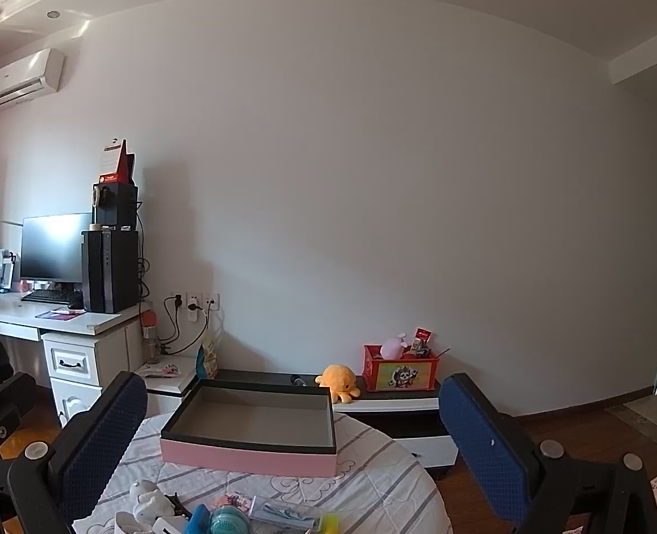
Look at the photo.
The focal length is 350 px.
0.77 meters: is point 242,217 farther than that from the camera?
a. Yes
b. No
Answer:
a
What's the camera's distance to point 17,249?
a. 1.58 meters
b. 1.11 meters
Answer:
a
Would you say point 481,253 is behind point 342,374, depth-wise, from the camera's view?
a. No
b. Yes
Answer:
b
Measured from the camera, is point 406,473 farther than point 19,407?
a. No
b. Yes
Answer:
b
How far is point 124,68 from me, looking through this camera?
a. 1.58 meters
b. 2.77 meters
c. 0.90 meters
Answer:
a
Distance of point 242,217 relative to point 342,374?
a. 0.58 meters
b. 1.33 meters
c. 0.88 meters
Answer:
c
